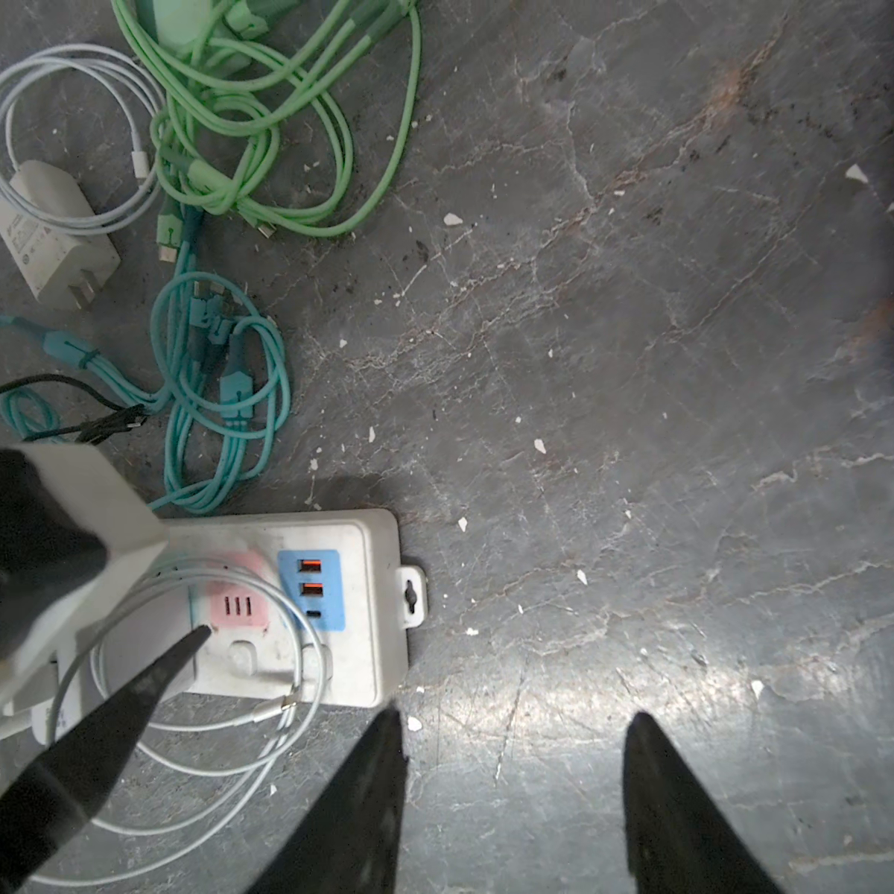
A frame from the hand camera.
If the camera were level and pointing due north, would the bigger adapter at column 65, row 262 be toward the west or east? west
Is nudging the bigger adapter at column 65, row 262 to the right in the camera frame the way to close the gap between it and the gripper? yes
